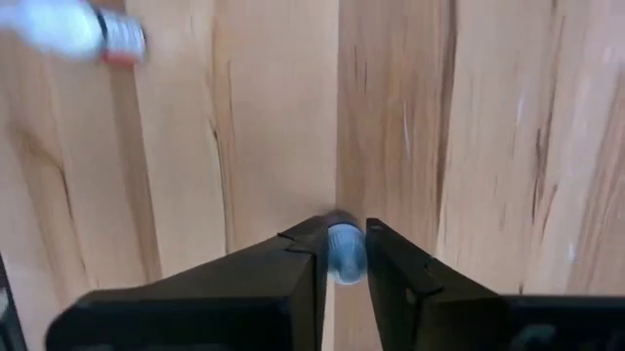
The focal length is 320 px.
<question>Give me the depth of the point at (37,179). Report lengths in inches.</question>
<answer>It's about 6.4in away.</answer>
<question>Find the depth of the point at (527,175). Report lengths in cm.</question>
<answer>Depth: 12.7cm.</answer>
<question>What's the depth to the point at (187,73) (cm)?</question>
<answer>It's roughly 13.6cm from the lens.</answer>
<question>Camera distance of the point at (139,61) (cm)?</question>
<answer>Somewhere near 13.8cm.</answer>
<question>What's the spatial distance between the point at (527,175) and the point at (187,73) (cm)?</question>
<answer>Just about 14.8cm.</answer>
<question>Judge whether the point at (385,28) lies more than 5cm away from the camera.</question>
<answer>yes</answer>
